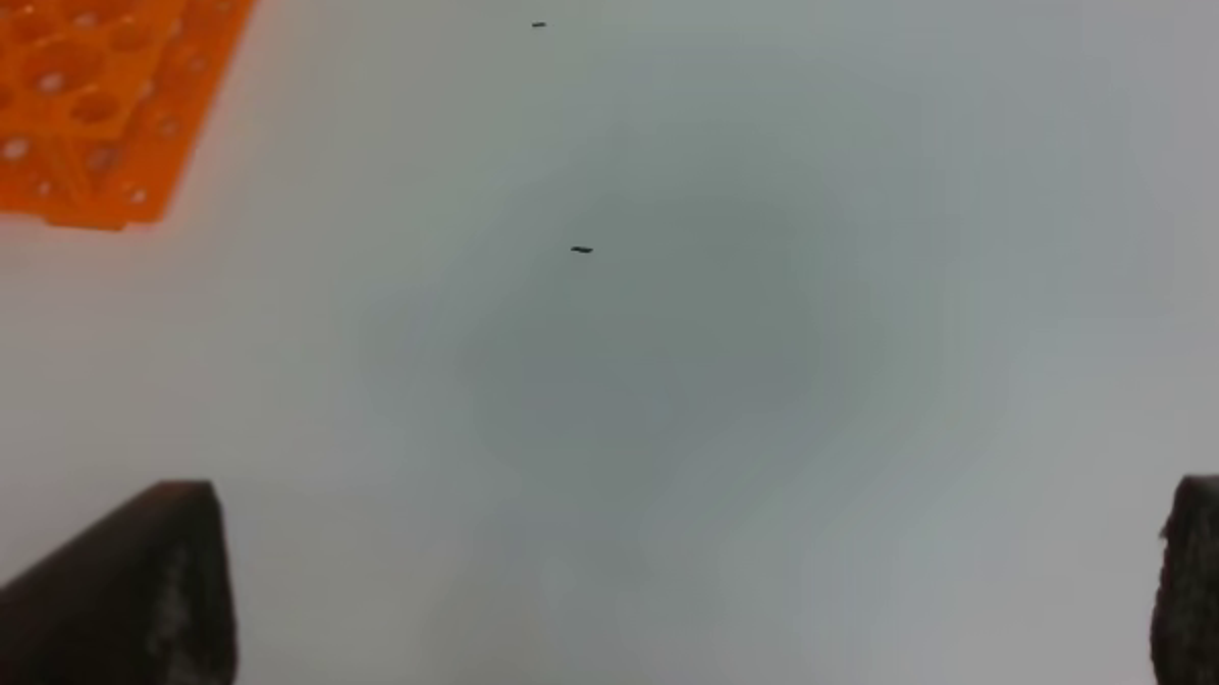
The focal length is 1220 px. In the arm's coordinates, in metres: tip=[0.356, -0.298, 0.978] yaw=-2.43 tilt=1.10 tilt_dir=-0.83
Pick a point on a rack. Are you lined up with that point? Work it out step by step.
Rack: pixel (100, 45)
Where the gripper would land if lowered straight down: below the image
Offset right in the image ≈ -0.197 m
Offset up in the image ≈ 0.270 m
Image right, in the arm's axes = (cos(yaw), sin(yaw)) = (cos(-2.43), sin(-2.43)) = (-0.757, -0.653)
Image up, in the arm's axes = (-sin(yaw), cos(yaw)) = (0.653, -0.757)
Move = offset right · image right + offset up · image up = -0.197 · (-0.757, -0.653) + 0.270 · (0.653, -0.757) = (0.325, -0.076) m
Goal = tip + move = (0.356, -0.298) + (0.325, -0.076) = (0.681, -0.374) m
Distance to move = √(0.325² + (-0.076)²) = 0.334 m
Lined up (within 0.02 m)? 0.334 ≥ 0.02, so no
